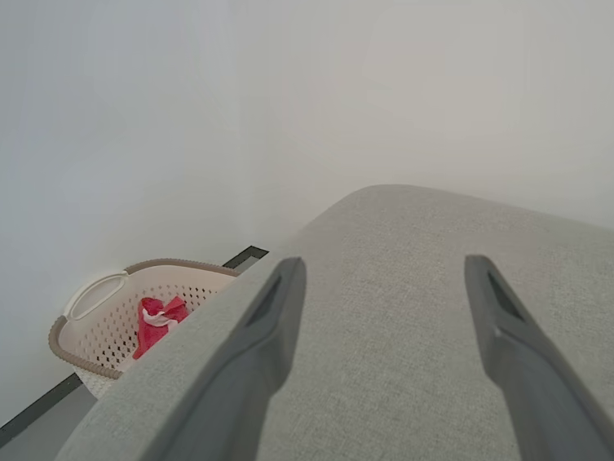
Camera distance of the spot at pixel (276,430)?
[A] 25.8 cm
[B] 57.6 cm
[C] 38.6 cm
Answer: A
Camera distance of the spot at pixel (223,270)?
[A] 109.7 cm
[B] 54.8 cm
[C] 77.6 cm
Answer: C
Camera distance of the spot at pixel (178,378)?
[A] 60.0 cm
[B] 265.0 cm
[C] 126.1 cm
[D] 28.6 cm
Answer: D
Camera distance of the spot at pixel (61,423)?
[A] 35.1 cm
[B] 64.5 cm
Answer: B
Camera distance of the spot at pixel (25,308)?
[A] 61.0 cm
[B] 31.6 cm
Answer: A
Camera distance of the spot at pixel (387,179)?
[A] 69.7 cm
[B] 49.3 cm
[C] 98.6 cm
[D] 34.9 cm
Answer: A
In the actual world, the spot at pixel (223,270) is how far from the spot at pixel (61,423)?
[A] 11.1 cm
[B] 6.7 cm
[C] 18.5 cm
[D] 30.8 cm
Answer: D
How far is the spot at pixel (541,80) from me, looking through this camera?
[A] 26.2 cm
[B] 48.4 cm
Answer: B
